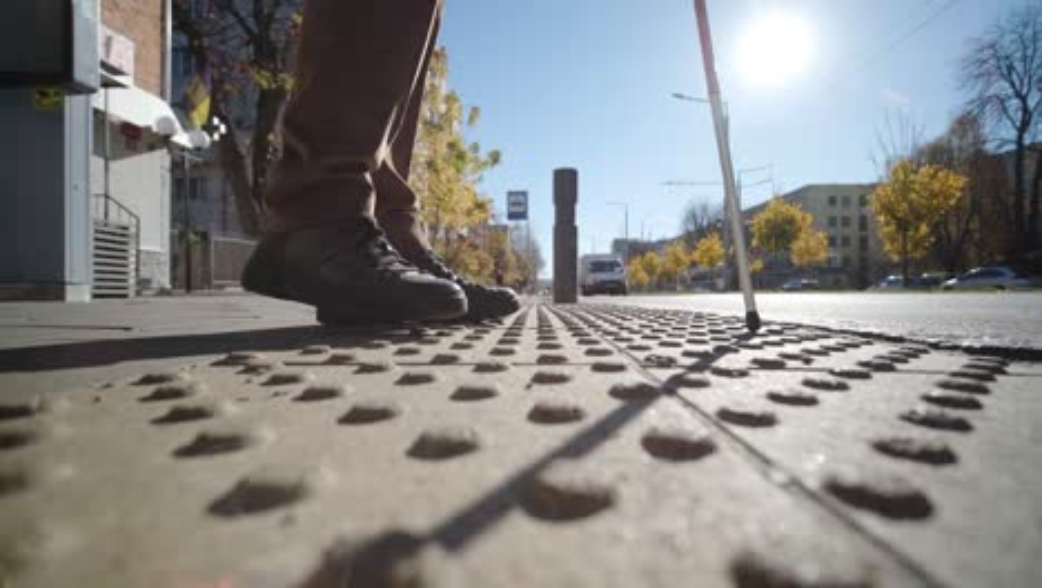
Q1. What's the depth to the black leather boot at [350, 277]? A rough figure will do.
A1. 82cm

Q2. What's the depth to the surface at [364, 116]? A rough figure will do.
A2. 83cm

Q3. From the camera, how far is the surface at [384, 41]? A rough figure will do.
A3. 82cm

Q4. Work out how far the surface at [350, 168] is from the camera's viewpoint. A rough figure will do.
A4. 85cm

